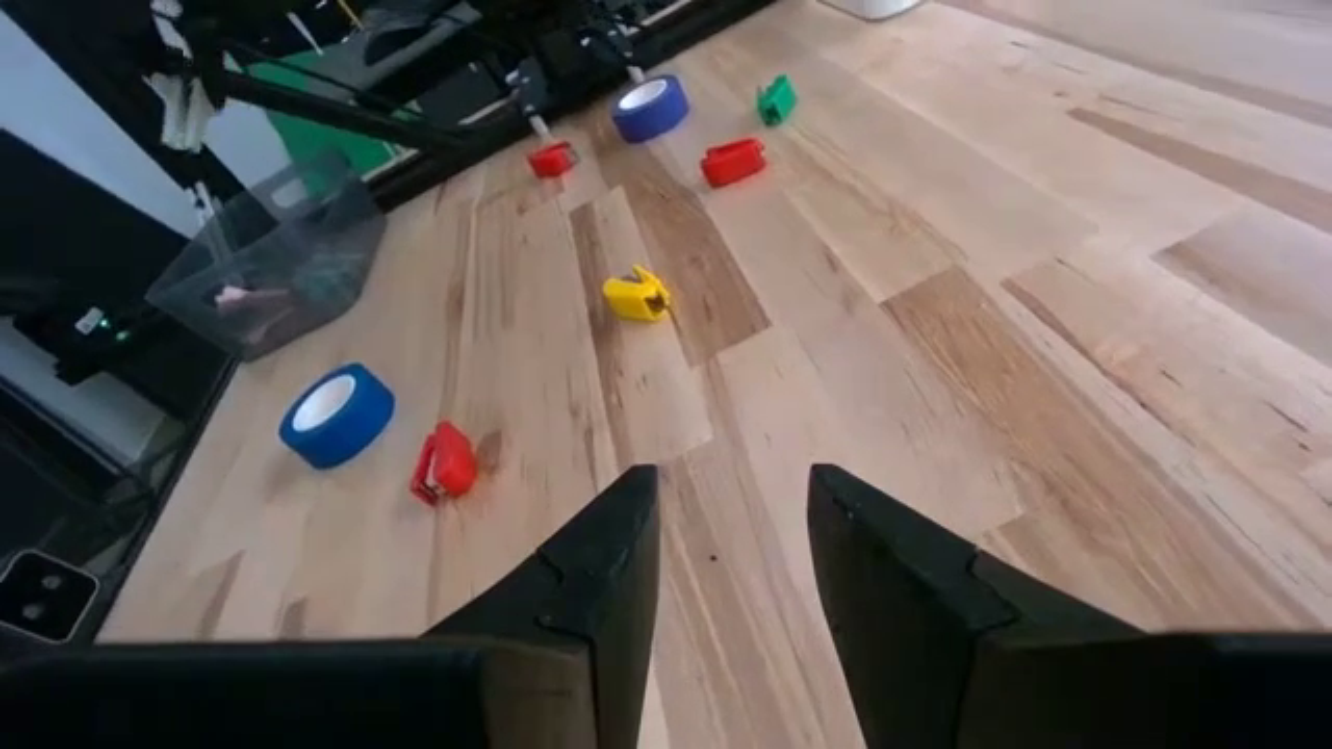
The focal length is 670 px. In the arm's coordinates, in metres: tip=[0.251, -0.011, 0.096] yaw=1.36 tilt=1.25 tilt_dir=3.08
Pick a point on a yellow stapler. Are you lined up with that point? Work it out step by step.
Yellow stapler: at (635, 292)
Going straight down, the gripper lands at: (898, 739)
Offset right in the image ≈ -0.076 m
Offset up in the image ≈ 0.223 m
Image right, in the arm's axes = (cos(yaw), sin(yaw)) = (cos(1.36), sin(1.36)) = (0.209, 0.978)
Image up, in the arm's axes = (-sin(yaw), cos(yaw)) = (-0.978, 0.209)
Move = offset right × image right + offset up × image up = -0.076 × (0.209, 0.978) + 0.223 × (-0.978, 0.209) = (-0.234, -0.028) m
Target = tip + move = (0.251, -0.011) + (-0.234, -0.028) = (0.017, -0.039) m
Distance to move = √((-0.234)² + (-0.028)²) = 0.236 m
Lined up (within 0.02 m)? 0.236 ≥ 0.02, so no
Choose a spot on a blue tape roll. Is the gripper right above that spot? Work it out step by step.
Blue tape roll: at (340, 415)
Going straight down, the gripper lands at: (898, 739)
Offset right in the image ≈ -0.259 m
Offset up in the image ≈ 0.201 m
Image right, in the arm's axes = (cos(yaw), sin(yaw)) = (cos(1.36), sin(1.36)) = (0.209, 0.978)
Image up, in the arm's axes = (-sin(yaw), cos(yaw)) = (-0.978, 0.209)
Move = offset right × image right + offset up × image up = -0.259 × (0.209, 0.978) + 0.201 × (-0.978, 0.209) = (-0.251, -0.211) m
Target = tip + move = (0.251, -0.011) + (-0.251, -0.211) = (0.000, -0.222) m
Distance to move = √((-0.251)² + (-0.211)²) = 0.328 m
Lined up (within 0.02 m)? 0.328 ≥ 0.02, so no
